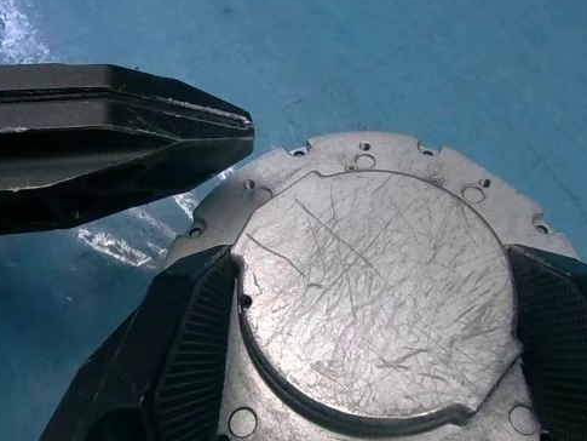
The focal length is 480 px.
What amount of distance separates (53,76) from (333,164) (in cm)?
6.2

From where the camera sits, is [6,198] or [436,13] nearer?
[6,198]

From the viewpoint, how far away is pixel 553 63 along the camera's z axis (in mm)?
197

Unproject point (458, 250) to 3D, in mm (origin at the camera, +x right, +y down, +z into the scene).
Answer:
(34, 6, 98)

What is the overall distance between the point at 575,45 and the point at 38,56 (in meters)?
0.22

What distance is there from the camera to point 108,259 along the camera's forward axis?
143mm

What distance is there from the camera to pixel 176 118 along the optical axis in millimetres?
93

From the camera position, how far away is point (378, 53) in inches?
7.55

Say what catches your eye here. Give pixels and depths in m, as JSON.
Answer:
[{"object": "lid", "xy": [370, 293], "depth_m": 0.094}]

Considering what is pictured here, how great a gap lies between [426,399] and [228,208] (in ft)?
0.19

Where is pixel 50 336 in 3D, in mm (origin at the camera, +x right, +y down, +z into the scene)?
(-65, 31, 131)

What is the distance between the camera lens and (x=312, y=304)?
0.09 metres

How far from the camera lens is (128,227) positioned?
14.7cm

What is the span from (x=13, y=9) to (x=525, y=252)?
19.7 centimetres

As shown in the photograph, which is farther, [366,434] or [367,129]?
[367,129]

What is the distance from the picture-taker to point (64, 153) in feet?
0.27

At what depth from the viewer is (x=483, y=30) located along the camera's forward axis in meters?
0.20

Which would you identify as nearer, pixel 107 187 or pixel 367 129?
pixel 107 187
